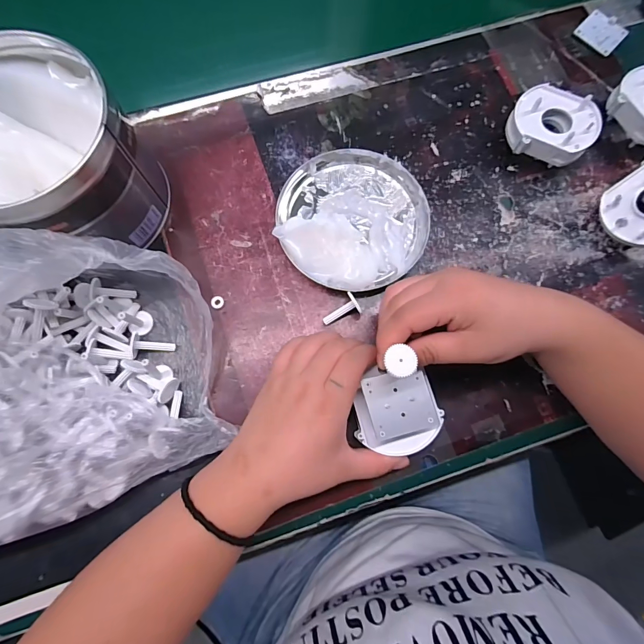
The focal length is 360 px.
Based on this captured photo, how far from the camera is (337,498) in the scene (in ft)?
0.902

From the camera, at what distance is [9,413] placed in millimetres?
232

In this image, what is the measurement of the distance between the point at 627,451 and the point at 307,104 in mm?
390

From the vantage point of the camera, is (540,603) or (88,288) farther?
(88,288)

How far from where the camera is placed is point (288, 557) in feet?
1.364

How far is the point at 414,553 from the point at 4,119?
1.595 feet

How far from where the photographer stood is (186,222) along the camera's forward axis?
318 millimetres

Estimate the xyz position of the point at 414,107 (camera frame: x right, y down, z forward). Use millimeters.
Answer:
(89, -206, 350)

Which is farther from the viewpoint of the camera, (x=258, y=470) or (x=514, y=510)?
(x=514, y=510)

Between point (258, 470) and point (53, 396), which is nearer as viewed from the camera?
point (258, 470)

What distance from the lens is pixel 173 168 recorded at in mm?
327

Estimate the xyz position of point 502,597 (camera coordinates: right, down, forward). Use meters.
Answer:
(0.117, 0.178, 0.236)

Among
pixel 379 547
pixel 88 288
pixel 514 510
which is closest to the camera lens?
pixel 88 288

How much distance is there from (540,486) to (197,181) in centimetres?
88.1

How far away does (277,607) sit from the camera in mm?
388

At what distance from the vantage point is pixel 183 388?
0.287 meters

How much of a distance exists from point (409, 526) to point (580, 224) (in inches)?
13.01

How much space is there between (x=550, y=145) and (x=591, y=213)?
0.245ft

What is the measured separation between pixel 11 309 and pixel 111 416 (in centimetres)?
10.6

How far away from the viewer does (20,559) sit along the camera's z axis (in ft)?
0.863

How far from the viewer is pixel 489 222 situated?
1.066 feet

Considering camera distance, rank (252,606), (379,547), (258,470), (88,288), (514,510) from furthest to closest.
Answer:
1. (514,510)
2. (252,606)
3. (379,547)
4. (88,288)
5. (258,470)

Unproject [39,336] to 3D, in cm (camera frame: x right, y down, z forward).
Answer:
(-20.9, 1.1, 26.9)
